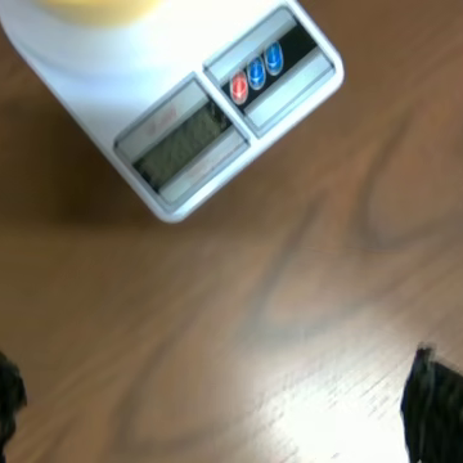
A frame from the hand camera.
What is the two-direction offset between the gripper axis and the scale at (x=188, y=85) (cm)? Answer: Left 1.7 cm / up 4.0 cm.
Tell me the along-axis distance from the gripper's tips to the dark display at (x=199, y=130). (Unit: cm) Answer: 18.9 cm.
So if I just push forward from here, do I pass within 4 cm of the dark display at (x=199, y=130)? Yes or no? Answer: Yes.
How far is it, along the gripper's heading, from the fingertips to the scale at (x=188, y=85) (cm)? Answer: 20.0 cm.
